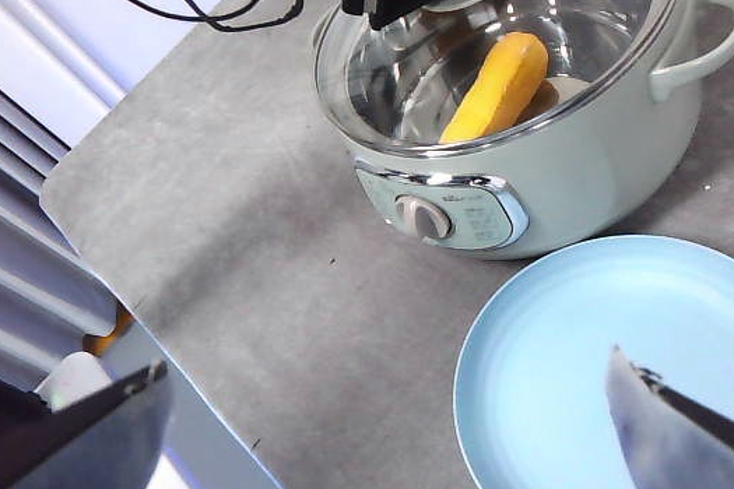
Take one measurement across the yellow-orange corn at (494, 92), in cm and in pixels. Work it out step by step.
Actual size ≈ 4.2 cm
Opposite edges: (474, 81), (525, 110)
Size in pixels = √((525 − 474)² + (110 − 81)²) = 59 px
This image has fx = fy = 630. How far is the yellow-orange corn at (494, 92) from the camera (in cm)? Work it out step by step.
Depth = focal length × actual size / size in pixels = 630 × 4.2 / 59 = 44.8 cm
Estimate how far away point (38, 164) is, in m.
1.43
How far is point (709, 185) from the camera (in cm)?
43.2
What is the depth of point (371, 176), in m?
0.42
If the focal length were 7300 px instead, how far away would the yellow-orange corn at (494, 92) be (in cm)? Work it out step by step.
Depth = focal length × actual size / size in pixels = 7300 × 4.2 / 59 = 519.7 cm
